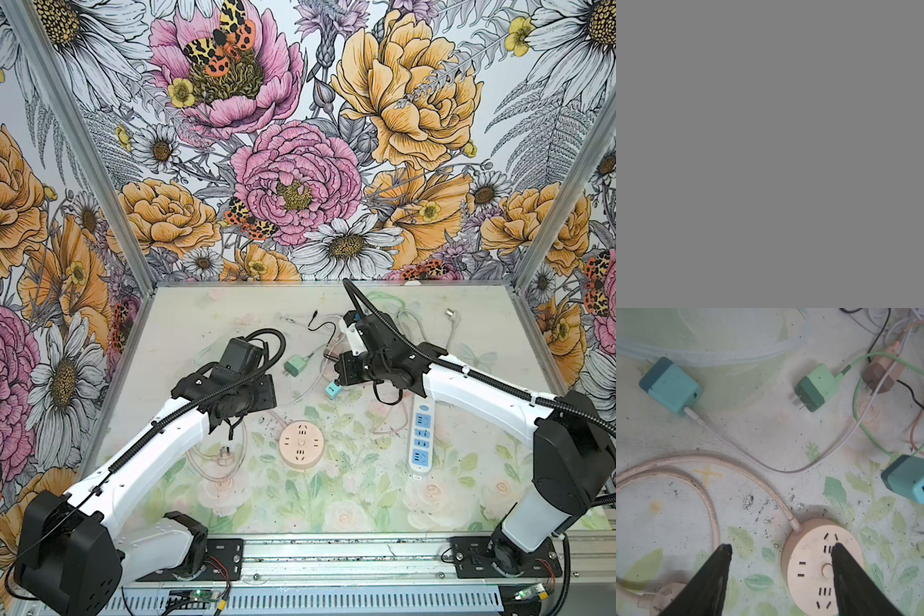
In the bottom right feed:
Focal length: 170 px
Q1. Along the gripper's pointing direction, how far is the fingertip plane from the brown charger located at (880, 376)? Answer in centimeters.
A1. Approximately 20.5 centimeters

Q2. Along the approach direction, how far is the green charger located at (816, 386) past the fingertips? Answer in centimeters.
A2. Approximately 17.3 centimeters

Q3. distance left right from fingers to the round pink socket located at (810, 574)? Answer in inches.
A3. 1.4 inches to the right

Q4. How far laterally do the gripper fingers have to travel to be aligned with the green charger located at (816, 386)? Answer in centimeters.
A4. 4.7 centimeters to the right

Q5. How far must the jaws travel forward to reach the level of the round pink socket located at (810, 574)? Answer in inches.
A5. Approximately 2.4 inches

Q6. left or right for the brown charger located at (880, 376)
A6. Right

